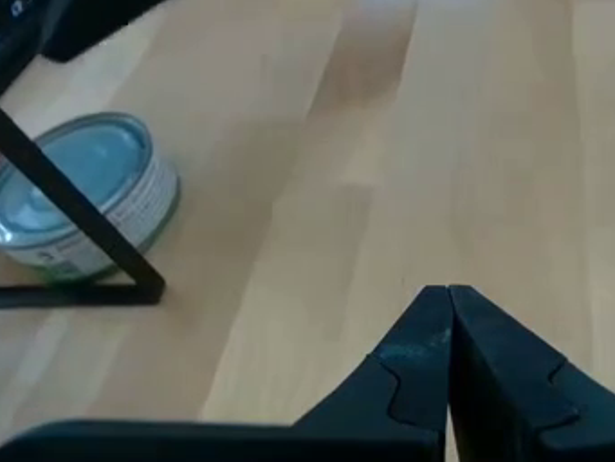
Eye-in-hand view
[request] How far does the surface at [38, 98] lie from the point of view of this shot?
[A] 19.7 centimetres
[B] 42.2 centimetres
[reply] [B] 42.2 centimetres
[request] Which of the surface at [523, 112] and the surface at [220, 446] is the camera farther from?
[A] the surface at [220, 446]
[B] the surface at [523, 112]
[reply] [B] the surface at [523, 112]
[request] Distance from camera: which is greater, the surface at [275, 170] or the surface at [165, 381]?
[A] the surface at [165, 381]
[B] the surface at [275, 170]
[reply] [B] the surface at [275, 170]
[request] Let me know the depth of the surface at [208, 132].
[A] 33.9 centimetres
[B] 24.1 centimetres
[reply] [A] 33.9 centimetres
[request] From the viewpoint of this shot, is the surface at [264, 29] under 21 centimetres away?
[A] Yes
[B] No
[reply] [B] No
